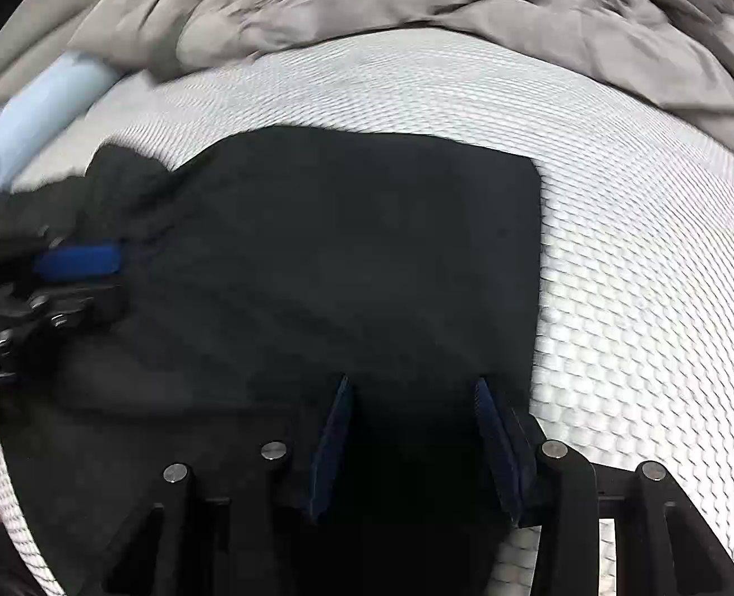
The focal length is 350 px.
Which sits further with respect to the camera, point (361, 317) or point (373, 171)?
point (373, 171)

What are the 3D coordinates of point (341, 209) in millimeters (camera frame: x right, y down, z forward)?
(-14, -46, 174)

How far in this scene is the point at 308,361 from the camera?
13.8 cm

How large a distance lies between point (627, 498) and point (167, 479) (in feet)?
0.37

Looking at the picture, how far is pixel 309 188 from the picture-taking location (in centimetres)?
18.4

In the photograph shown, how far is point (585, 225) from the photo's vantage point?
0.539 ft

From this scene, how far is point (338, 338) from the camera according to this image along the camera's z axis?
14.0 centimetres

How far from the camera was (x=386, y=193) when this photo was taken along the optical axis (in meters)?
0.18

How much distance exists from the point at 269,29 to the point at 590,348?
0.56 metres

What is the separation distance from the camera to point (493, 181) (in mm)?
179

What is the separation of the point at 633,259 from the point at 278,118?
0.969 ft

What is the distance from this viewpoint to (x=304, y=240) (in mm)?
165

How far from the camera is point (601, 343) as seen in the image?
0.13 m

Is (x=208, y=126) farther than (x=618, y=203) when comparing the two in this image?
Yes

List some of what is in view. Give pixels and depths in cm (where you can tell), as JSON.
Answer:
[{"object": "light blue pillow", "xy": [44, 99]}, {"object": "pants", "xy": [343, 238], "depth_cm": 16.4}, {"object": "mattress", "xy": [680, 278], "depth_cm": 13.8}]

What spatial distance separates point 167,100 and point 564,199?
0.50m

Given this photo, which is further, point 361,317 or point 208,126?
point 208,126

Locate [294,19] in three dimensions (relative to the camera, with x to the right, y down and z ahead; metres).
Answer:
(-0.123, -0.410, 0.376)
